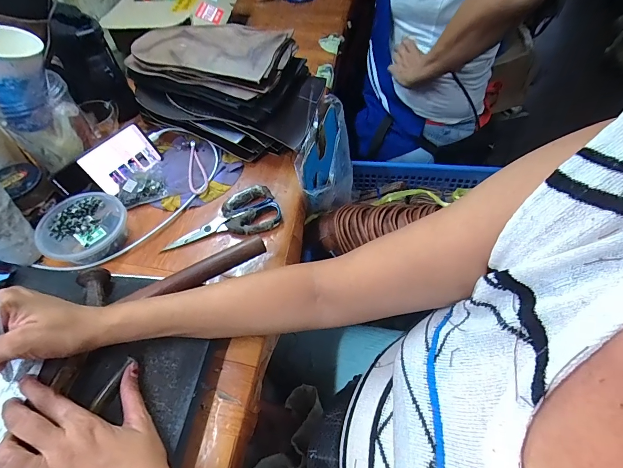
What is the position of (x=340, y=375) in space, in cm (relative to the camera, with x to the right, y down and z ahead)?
(4.9, 24.3, 57.4)

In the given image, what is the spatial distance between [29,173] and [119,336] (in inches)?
13.58

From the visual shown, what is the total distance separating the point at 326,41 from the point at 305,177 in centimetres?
54.6

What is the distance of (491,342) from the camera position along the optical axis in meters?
0.23

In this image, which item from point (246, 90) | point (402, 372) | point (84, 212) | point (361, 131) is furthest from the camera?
point (361, 131)

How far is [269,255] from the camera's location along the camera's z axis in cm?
48.1

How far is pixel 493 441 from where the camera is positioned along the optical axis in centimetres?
21.1

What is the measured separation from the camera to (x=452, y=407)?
0.24 metres

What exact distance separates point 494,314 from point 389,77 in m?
0.75

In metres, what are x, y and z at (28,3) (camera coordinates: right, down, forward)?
(-0.429, -0.348, 0.509)

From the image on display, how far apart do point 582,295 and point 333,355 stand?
487mm

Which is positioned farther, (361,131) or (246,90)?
(361,131)

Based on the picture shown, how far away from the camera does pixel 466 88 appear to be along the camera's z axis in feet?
2.60

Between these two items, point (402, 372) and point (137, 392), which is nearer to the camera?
point (402, 372)

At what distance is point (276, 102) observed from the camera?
561 mm

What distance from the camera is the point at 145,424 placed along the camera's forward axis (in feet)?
1.01

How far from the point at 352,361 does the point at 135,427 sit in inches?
14.21

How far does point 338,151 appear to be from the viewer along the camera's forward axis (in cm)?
54.5

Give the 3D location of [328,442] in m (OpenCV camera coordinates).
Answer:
(0.020, 0.248, 0.397)

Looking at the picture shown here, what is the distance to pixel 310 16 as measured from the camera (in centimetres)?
102.6

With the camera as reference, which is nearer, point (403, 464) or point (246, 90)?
point (403, 464)

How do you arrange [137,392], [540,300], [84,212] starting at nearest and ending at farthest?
[540,300] < [137,392] < [84,212]

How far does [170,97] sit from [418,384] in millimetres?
590
